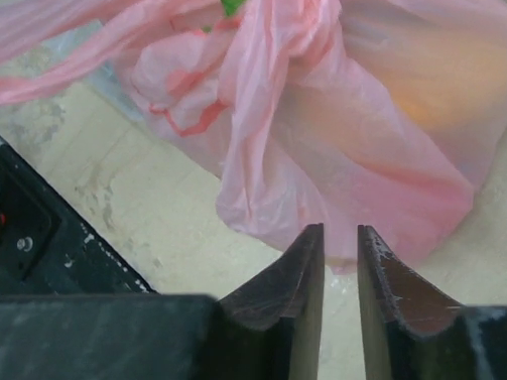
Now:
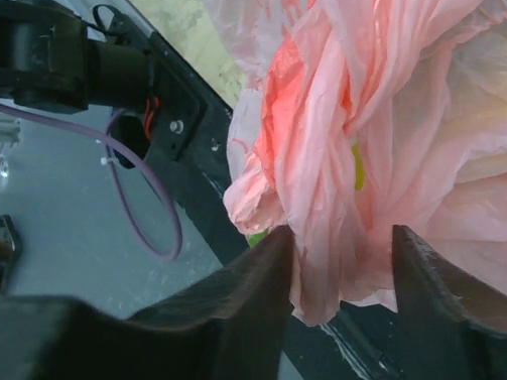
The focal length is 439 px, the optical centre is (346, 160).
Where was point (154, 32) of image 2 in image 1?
[4, 145]
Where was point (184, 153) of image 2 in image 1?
[33, 272]
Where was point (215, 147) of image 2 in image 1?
[68, 263]
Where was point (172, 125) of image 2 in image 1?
[20, 243]
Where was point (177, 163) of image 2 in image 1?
[25, 283]
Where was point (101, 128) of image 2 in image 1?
out of view
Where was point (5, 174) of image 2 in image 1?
out of view
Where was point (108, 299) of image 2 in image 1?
out of view
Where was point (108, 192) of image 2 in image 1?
out of view
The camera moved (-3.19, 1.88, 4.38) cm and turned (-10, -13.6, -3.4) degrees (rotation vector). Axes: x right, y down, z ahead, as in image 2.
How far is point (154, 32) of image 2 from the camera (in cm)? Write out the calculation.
Match in image 1: (4, 145)
Lens distortion: too large to triangulate
Depth ~ 46.9 cm
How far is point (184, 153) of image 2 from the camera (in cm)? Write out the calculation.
Match in image 1: (33, 272)
Lens distortion: small
With the camera's turn undone = (33, 272) rotated by (10, 13.6, 3.4) degrees = (172, 171)
Disparity in y = 171 - 153 = 18 px
Pixels from centre = 171 - 160 = 11 px
Depth = (focal length * move down - pixels from centre * move ahead) / disparity = (439 * 1.88 - 11 * 4.38) / 18 = (825.32 - 48.18) / 18 = 777.14 / 18 = 43.2 cm
